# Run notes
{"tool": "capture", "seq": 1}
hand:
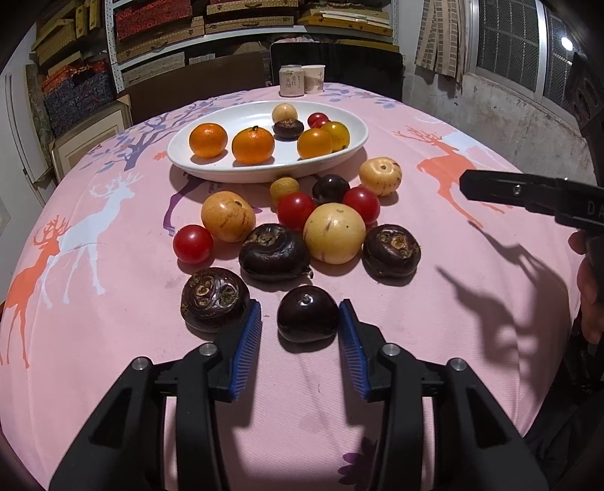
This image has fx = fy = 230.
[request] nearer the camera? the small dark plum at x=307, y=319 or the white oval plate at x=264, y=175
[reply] small dark plum
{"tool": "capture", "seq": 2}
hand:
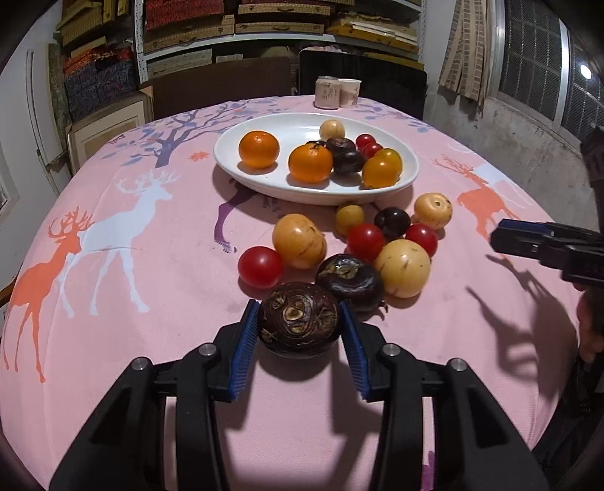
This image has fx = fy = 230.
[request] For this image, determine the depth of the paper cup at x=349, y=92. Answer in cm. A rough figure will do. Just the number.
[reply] 52
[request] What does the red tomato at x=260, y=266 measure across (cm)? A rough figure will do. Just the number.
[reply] 3
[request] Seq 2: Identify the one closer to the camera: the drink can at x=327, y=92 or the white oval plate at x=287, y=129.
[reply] white oval plate
